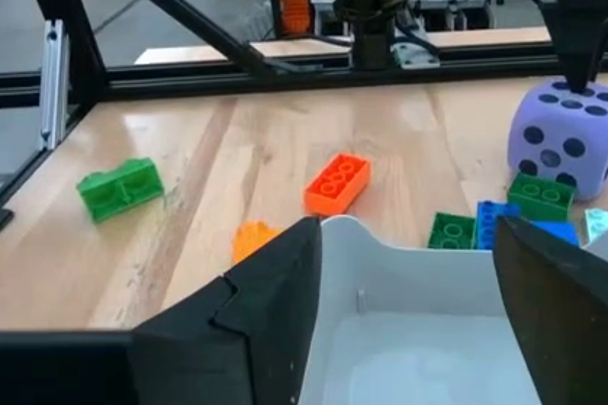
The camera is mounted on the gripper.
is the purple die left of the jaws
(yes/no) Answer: no
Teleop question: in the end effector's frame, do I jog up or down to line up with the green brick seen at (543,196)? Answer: Shift down.
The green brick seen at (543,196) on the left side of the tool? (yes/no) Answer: no
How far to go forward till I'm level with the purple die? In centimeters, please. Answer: Close to 25.2 centimetres.
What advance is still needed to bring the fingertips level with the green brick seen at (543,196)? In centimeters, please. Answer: Estimated 23.6 centimetres.
